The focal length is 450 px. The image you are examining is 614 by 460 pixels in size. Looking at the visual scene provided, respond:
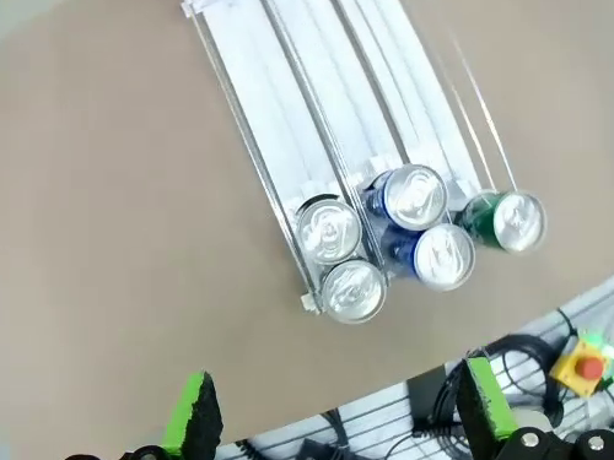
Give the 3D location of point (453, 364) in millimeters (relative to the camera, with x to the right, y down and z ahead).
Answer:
(227, 206, 640)

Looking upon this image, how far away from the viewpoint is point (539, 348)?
639 millimetres

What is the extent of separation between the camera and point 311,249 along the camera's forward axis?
35.6 centimetres

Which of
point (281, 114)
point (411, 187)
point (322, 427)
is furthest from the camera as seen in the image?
point (322, 427)

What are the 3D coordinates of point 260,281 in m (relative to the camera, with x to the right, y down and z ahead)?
(-0.050, 0.056, 0.481)

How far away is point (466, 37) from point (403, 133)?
15.0 centimetres

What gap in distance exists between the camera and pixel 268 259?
1.575 ft

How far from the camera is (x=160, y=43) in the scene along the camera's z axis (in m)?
0.464

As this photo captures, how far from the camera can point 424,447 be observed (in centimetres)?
64.2

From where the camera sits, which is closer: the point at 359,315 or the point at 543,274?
the point at 359,315

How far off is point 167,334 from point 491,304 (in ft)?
1.243

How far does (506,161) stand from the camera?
18.96 inches

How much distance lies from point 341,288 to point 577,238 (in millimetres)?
341

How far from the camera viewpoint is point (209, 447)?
12.2 centimetres

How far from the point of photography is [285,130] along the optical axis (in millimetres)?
467

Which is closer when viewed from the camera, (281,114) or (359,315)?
(359,315)

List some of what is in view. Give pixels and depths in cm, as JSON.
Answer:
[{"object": "red stop button", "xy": [586, 369], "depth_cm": 54.2}, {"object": "rack", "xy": [317, 76], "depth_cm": 46.6}]

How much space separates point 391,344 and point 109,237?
0.343m
